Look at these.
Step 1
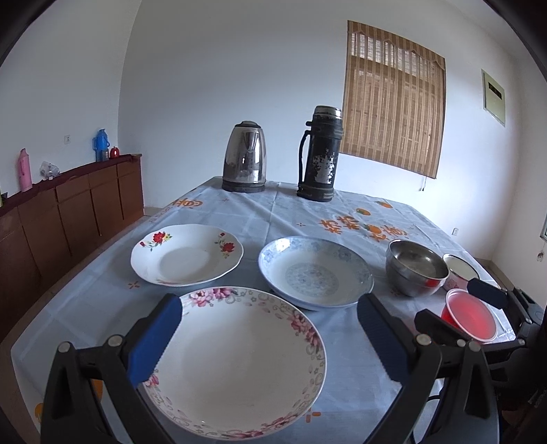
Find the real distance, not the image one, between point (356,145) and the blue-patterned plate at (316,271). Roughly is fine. Best guess: 1860 mm.
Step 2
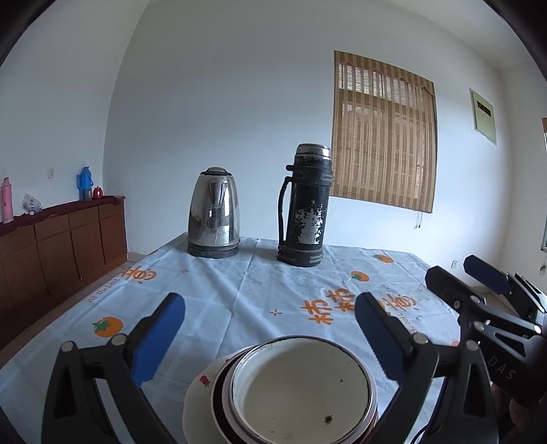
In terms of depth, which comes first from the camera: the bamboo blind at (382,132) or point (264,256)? Point (264,256) is closer.
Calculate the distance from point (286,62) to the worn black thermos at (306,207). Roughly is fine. I get 1794 mm.
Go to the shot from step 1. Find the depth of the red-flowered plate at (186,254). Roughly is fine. Close to 332 mm.
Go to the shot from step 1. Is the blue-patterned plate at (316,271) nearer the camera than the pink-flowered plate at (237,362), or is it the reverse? The pink-flowered plate is closest.
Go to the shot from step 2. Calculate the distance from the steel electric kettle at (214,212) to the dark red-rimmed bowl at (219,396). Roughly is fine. My estimate is 493 mm.
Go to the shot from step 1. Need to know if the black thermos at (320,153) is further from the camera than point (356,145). No.
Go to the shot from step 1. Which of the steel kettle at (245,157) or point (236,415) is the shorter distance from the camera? That would be point (236,415).
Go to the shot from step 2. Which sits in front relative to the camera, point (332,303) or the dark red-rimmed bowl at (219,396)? The dark red-rimmed bowl at (219,396).
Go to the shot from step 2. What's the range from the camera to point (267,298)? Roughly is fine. About 392 mm.
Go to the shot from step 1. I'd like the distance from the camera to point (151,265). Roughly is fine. About 281 mm.
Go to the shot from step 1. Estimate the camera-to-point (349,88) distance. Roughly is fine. That's 1622 mm.
